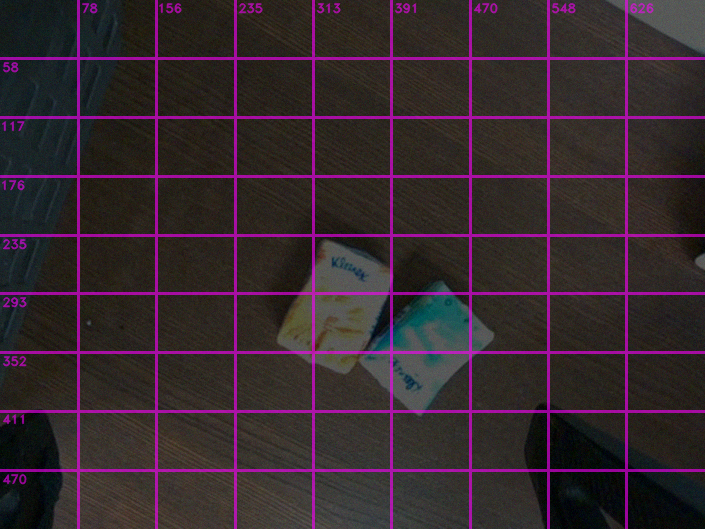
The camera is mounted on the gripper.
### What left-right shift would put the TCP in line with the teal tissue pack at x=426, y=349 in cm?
right: 8.5 cm

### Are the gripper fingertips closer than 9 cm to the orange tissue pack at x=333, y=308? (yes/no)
no

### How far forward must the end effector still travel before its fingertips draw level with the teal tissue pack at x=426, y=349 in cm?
about 18.2 cm

